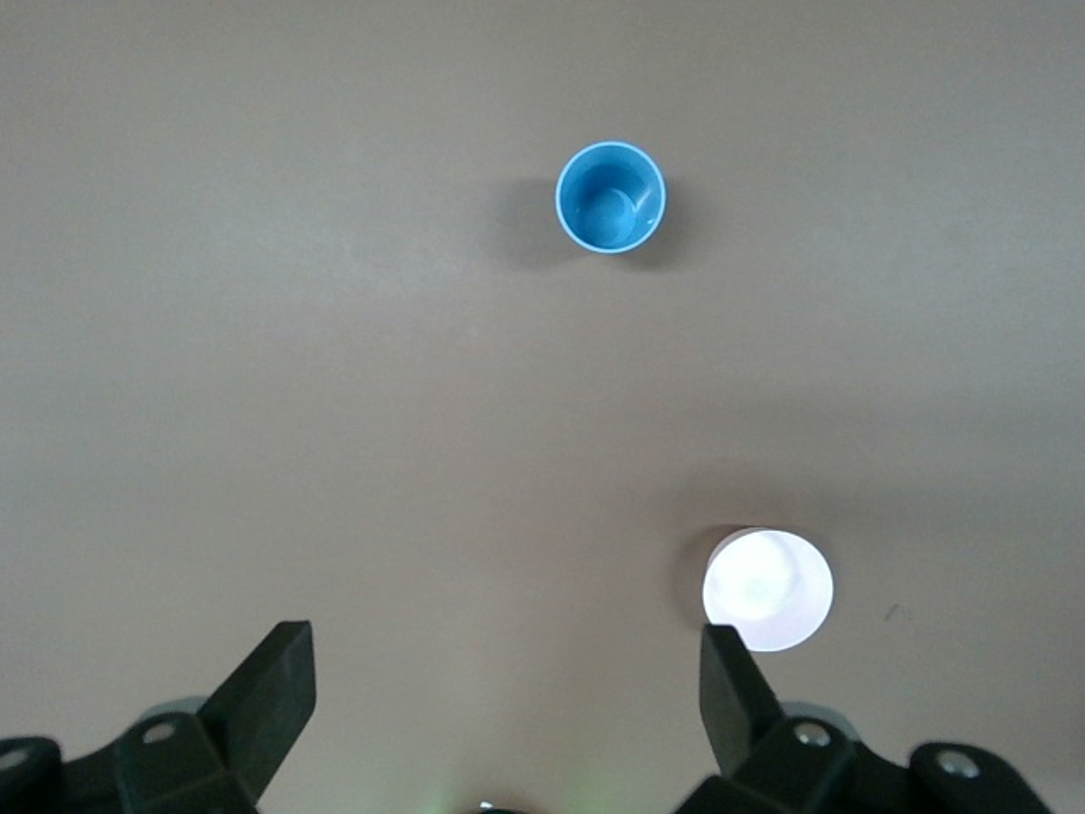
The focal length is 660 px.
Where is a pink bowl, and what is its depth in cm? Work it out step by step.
Position in the image: (768, 589)
Endpoints: (713, 550), (821, 624)
Size in the image = sqrt((821 - 713)^2 + (624 - 550)^2) = 131 px
True size ≈ 12.8 cm
Depth = focal length * true size / size in the image = 660 * 12.8 / 131 = 64.5 cm
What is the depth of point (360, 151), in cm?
60.6
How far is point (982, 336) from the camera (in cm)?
60.6
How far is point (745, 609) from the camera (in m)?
0.655
